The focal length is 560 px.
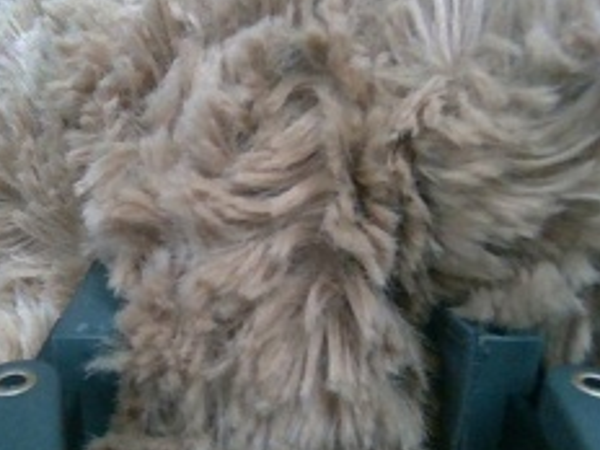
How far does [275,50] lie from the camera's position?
0.082 meters

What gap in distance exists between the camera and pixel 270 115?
0.080 m

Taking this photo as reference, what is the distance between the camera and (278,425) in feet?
0.242

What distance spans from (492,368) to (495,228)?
0.019 meters

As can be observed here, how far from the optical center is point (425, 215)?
79 mm

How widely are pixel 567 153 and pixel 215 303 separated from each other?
51mm

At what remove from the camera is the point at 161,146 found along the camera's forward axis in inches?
3.14

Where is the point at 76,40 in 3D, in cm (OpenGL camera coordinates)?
(-3.7, 3.1, -9.0)

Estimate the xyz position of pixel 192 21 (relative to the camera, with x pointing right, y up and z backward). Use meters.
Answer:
(-0.016, 0.031, -0.085)

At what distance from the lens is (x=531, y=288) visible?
0.268 feet

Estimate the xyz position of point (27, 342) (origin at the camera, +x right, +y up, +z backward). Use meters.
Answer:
(-0.045, -0.019, -0.087)

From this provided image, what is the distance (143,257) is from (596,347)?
2.60 inches

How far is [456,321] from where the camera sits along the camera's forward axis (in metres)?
0.080

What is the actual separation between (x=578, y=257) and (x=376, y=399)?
0.111 feet

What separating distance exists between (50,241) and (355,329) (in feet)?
0.179

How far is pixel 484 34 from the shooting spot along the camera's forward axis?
0.083 m

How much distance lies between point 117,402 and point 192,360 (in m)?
0.012

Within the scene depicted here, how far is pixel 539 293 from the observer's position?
8.2 centimetres
